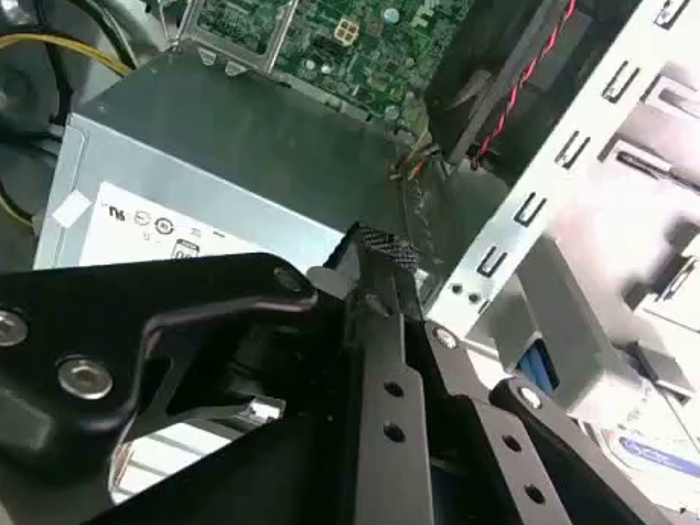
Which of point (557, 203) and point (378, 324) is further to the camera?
point (557, 203)

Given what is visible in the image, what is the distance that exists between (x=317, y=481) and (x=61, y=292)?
4.5 cm

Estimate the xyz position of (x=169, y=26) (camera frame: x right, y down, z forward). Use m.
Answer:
(-0.095, -0.124, 0.320)

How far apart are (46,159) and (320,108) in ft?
0.540

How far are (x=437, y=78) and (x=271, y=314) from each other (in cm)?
21.7

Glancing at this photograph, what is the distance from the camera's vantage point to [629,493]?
0.333 feet

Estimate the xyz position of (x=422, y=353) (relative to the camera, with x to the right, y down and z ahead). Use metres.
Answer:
(0.015, 0.019, 0.125)

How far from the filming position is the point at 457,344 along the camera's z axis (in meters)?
0.132

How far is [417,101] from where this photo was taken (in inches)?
13.09

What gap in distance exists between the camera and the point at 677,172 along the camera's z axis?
36.2cm

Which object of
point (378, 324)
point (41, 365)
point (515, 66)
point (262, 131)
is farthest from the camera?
point (262, 131)

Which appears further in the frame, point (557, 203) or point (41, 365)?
point (557, 203)

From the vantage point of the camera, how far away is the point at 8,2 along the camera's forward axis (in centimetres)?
31.6

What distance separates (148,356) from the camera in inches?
3.49

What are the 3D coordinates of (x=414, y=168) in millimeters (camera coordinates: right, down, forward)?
(30, -43, 283)

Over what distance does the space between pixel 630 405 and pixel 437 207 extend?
0.127 metres

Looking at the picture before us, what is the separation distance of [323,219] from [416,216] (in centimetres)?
5.2

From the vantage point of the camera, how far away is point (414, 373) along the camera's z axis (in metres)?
0.105

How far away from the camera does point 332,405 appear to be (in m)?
0.097

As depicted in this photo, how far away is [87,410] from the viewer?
0.068 metres

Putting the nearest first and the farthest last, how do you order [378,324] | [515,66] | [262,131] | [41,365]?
1. [41,365]
2. [378,324]
3. [515,66]
4. [262,131]

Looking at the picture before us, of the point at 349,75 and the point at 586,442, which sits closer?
the point at 586,442

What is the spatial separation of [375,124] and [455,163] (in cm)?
14.7
